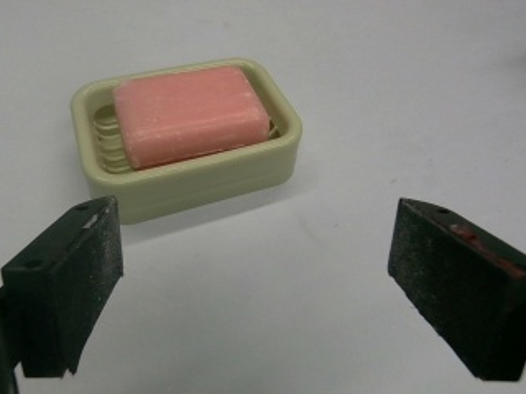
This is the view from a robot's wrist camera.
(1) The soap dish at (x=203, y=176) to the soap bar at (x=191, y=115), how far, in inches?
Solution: It comes to 1.2 in.
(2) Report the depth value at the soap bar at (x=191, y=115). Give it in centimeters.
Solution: About 18.2 cm from the camera.
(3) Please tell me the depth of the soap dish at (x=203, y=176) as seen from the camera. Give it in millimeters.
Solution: Close to 186 mm.
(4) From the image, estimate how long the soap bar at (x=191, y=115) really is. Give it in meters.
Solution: around 0.074 m
